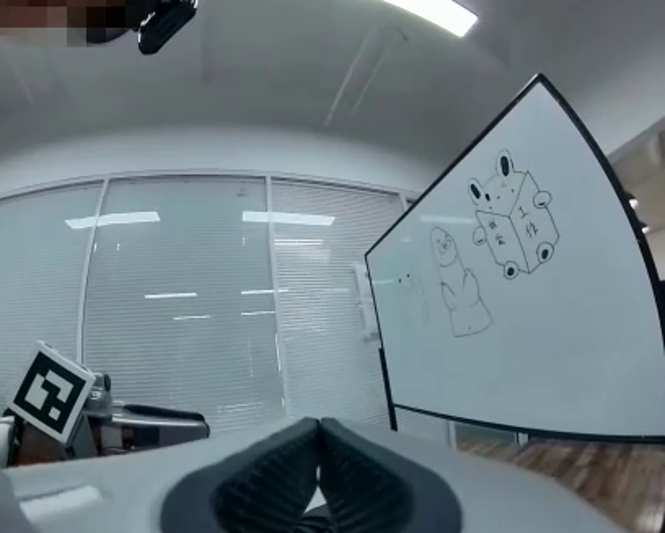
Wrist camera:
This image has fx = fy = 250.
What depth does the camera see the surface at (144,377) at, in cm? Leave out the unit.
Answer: 97.1
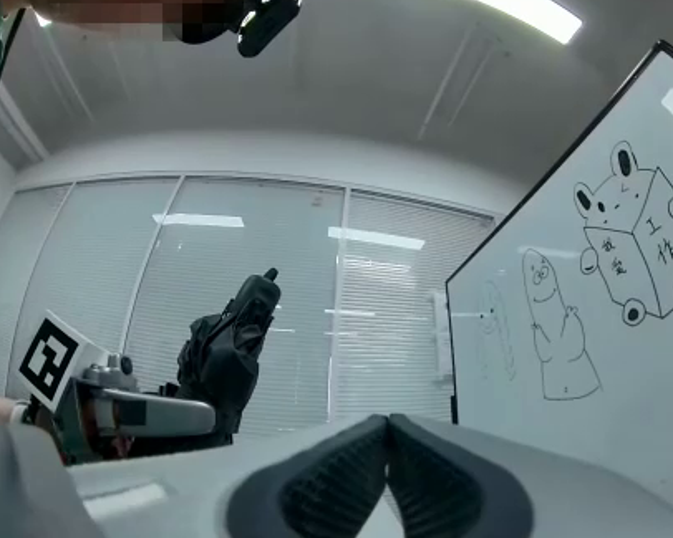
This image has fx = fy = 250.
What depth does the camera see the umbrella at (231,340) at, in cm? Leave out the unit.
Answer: 20.4
